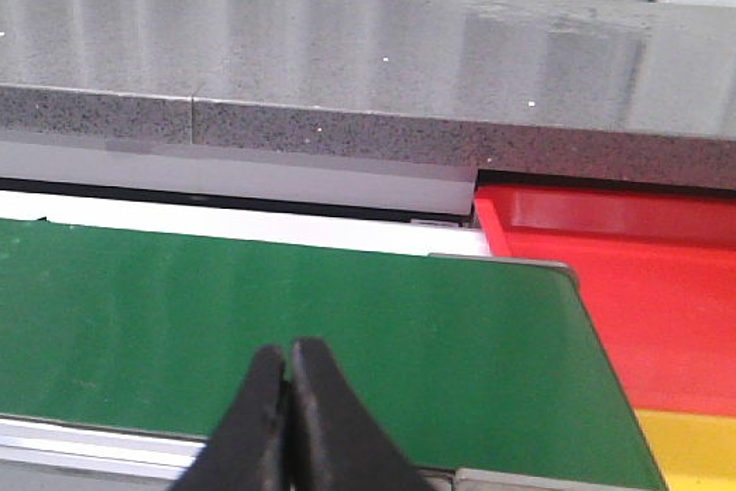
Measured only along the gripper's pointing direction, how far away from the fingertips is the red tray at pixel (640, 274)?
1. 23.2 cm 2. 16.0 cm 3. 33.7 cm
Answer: 3
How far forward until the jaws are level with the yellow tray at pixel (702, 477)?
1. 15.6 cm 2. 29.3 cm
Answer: 1
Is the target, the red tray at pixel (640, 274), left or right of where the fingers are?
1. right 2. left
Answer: 1
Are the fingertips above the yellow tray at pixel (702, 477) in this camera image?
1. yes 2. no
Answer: 1
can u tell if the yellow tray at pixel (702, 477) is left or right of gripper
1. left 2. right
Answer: 2
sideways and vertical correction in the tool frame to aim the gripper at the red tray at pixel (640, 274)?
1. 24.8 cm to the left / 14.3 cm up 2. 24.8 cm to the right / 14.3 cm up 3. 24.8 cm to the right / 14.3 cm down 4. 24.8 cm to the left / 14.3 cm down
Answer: 3
